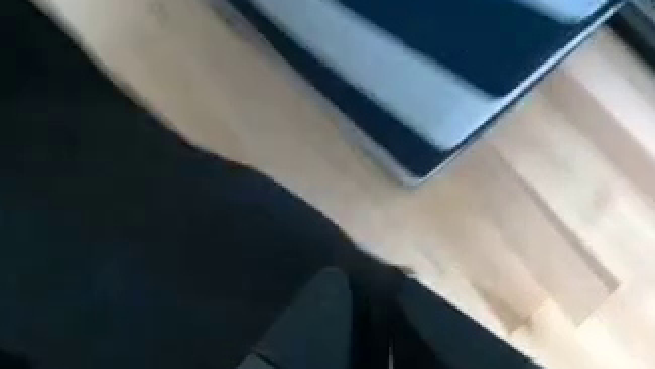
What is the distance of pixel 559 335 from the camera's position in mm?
401

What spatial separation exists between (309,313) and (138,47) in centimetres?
38.5

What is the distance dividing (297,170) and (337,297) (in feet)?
1.067

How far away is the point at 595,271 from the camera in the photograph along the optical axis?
1.371 feet

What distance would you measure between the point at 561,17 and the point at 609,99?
0.285 metres

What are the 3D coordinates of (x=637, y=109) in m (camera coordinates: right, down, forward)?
(0.216, -0.052, 0.462)

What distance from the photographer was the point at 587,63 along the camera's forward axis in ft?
1.543

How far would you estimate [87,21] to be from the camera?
1.435ft

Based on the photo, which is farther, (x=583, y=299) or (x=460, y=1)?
(x=583, y=299)

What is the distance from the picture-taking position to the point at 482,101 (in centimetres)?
27.6

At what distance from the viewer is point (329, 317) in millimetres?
86

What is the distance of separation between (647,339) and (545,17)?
0.280 metres

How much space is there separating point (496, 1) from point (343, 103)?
183 mm

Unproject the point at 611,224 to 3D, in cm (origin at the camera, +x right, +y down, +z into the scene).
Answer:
(18.4, 2.6, 42.9)

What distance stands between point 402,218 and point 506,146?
0.090 m

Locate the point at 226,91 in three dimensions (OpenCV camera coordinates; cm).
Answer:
(-6.7, -6.1, 43.1)

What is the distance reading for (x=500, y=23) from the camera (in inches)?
8.80

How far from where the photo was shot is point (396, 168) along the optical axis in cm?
41.3

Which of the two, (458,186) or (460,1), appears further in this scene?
(458,186)

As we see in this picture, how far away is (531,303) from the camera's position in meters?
0.406
